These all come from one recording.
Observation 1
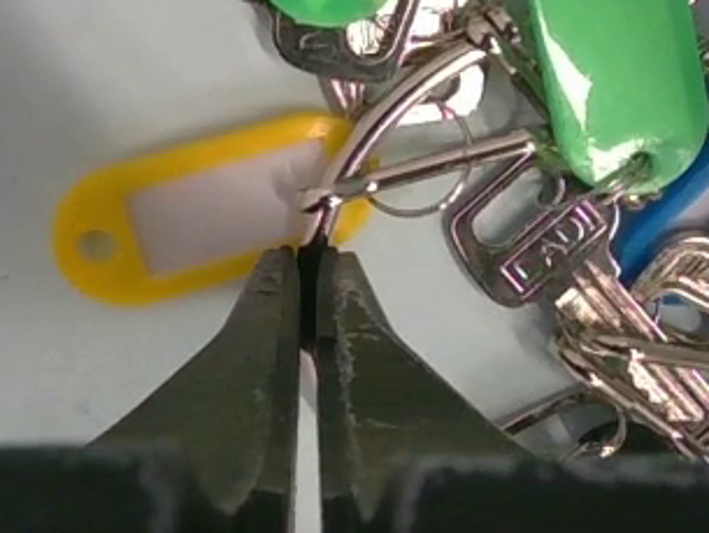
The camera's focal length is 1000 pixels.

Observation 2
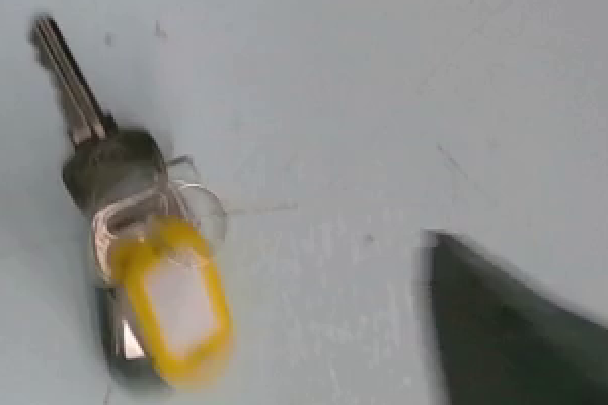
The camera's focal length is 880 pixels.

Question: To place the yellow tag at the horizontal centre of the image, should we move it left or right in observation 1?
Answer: right

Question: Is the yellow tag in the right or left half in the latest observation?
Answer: left

